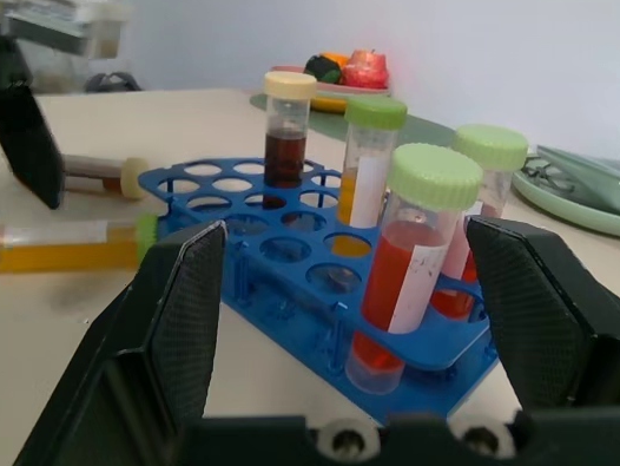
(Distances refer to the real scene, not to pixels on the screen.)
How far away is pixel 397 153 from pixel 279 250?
0.104m

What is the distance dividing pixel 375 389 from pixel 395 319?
40 millimetres

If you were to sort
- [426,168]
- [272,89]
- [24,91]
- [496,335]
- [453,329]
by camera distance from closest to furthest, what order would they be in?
[496,335], [426,168], [453,329], [24,91], [272,89]

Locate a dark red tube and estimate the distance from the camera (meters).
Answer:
(97,170), 0.362 meters

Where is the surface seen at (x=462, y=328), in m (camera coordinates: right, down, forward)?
(0.064, 0.040, 0.197)

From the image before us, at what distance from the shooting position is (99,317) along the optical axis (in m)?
0.066

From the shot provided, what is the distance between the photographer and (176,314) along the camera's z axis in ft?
0.229

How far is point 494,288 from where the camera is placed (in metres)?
0.090

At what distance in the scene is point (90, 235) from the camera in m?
0.272

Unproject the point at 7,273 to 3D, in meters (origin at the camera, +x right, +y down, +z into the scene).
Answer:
(-0.173, 0.023, 0.266)

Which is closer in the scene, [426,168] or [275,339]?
[426,168]

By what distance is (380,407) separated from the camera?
0.203 metres

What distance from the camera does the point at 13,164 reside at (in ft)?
0.831

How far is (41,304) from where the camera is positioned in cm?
25.3

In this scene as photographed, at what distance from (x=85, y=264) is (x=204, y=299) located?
221 mm

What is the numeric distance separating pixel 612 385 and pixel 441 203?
0.101 meters

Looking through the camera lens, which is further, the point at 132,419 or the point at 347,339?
the point at 347,339

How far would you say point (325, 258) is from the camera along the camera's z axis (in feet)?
0.782
